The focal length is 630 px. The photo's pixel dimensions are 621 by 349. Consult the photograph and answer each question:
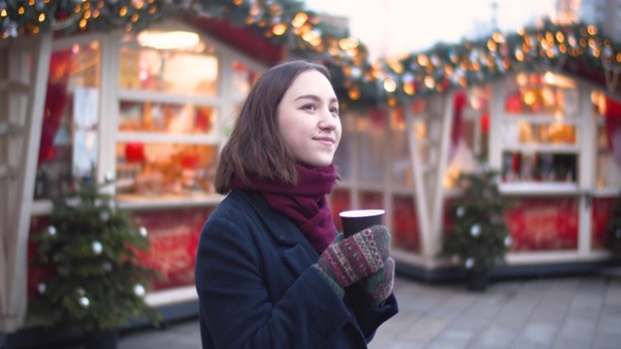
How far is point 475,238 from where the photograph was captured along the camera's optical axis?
7531mm

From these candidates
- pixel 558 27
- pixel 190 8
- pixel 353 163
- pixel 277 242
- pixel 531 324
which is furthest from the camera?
pixel 353 163

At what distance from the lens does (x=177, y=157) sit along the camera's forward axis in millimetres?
6324

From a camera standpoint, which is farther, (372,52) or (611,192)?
(611,192)

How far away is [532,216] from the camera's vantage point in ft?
27.9

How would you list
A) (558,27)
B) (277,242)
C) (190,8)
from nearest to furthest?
1. (277,242)
2. (190,8)
3. (558,27)

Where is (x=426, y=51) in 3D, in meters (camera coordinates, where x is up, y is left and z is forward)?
(1.42, -1.34, 7.24)

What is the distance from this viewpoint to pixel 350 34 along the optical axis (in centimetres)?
651

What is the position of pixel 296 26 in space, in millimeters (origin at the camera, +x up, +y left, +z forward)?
(1389, 132, 5875)

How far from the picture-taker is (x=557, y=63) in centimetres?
814

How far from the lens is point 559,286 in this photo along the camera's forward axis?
813cm

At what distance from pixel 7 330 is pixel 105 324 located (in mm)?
807

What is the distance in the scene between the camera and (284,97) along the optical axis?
175 cm

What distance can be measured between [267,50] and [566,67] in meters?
4.42

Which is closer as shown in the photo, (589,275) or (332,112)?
(332,112)

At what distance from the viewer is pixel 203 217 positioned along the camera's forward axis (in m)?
6.27

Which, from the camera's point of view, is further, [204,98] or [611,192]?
[611,192]

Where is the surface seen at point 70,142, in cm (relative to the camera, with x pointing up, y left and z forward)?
(28, 204, 532)

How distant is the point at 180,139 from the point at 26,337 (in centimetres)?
228

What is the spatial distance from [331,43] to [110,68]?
7.09 ft

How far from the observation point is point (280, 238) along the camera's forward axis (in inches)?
66.7

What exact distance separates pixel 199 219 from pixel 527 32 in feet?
15.4

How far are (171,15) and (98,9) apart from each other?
67 centimetres
